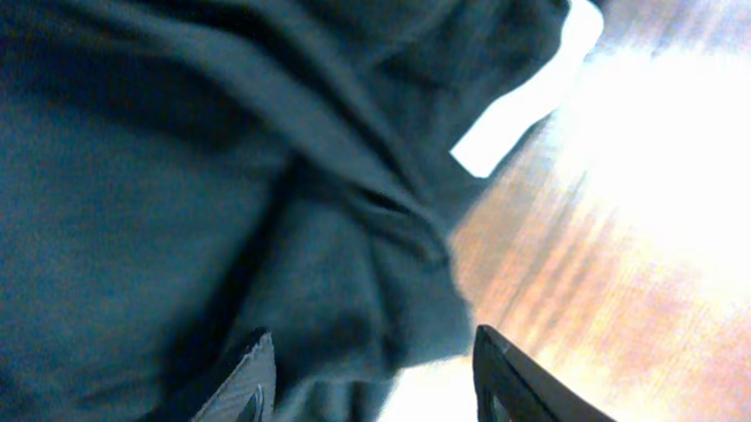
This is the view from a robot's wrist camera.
To grasp the dark cloth at [238, 192], the jaws have to slide left.
The fingertips would draw even with the dark cloth at [238, 192] after a forward move of 3.3 cm.
To line the gripper up with the dark cloth at [238, 192] in its own frame, it must move 2.7 cm up.
